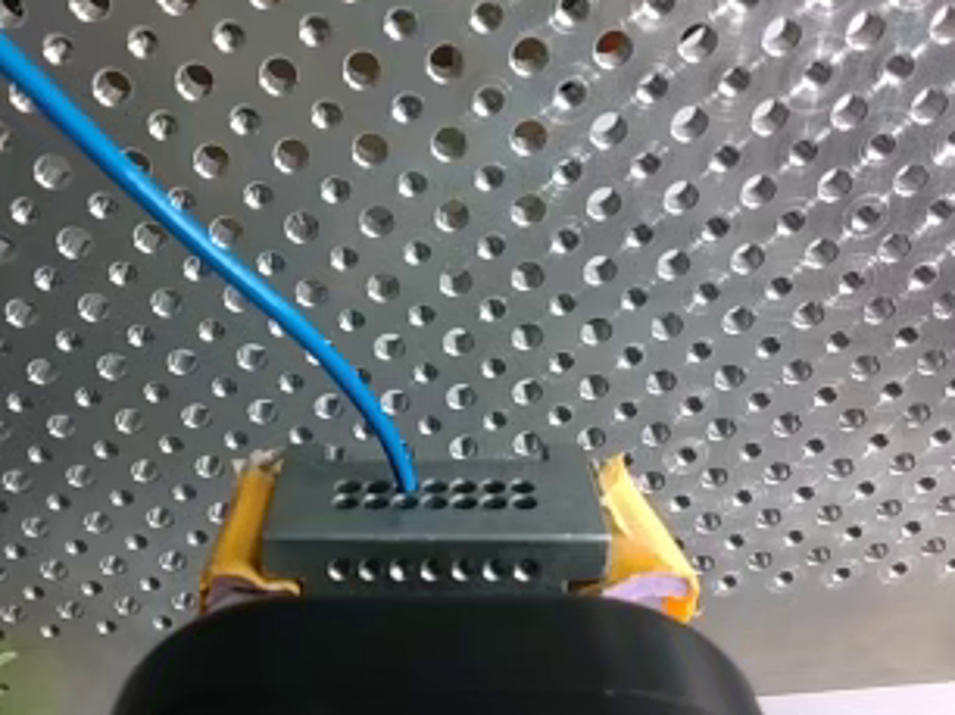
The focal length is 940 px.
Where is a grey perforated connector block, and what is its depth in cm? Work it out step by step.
Position in the image: (497, 532)
Edge pixels: (269, 519), (603, 519)
Size in the image = 603 − 269 = 334 px
Actual size ≈ 4.0 cm
Distance = focal length × actual size ÷ size in the image = 940 × 4.0 ÷ 334 = 11.3 cm
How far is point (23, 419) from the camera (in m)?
0.284
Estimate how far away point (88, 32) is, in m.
0.220
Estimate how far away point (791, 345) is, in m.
0.278
